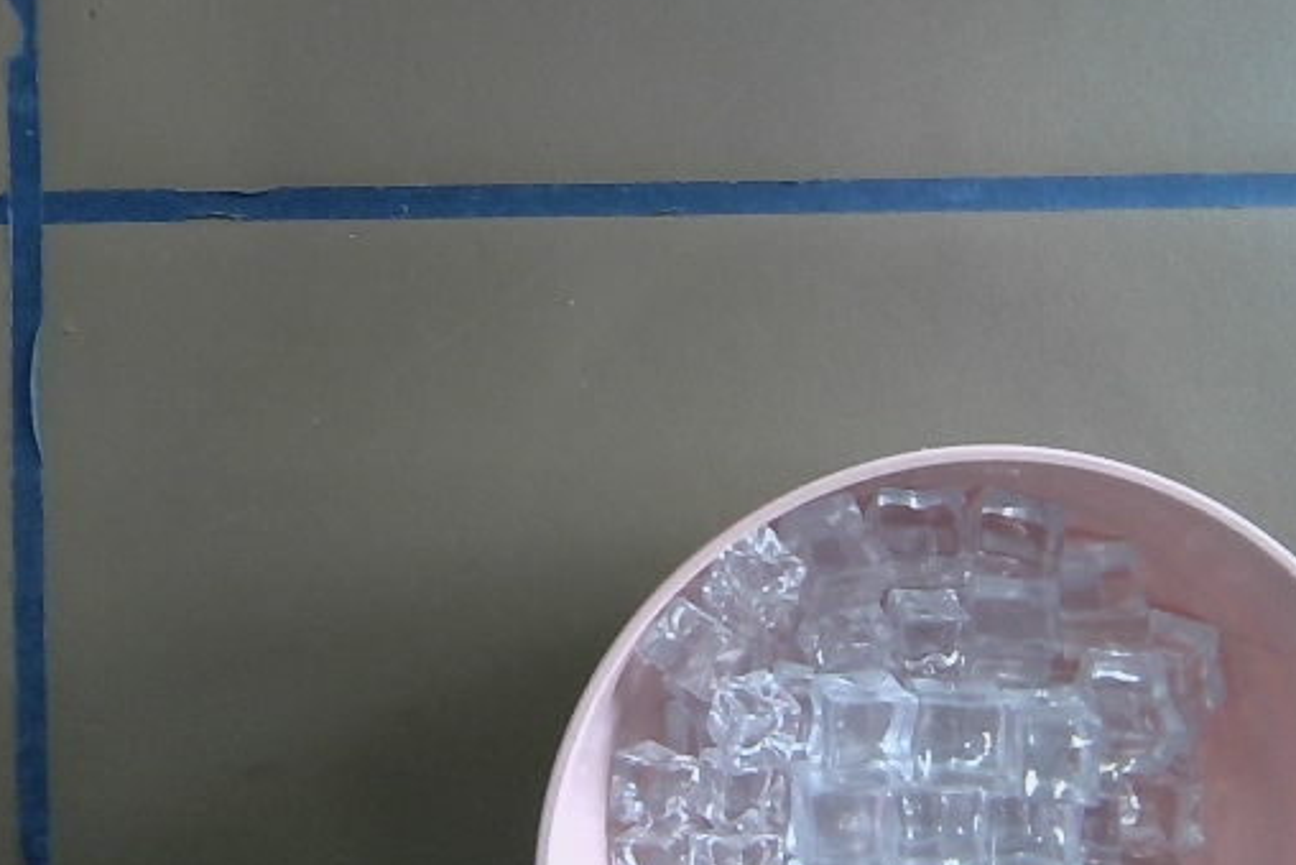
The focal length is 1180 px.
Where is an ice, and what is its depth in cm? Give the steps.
Pixel: (861, 710)
Edge pixels: (815, 720), (912, 720)
Apparent size = 912 − 815 = 97 px
Physical size ≈ 2.5 cm
Distance from the camera = focal length × physical size / apparent size = 1180 × 2.5 / 97 = 30.4 cm
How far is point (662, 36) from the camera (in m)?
0.35
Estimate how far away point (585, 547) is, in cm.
35.8
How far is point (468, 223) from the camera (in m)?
0.35
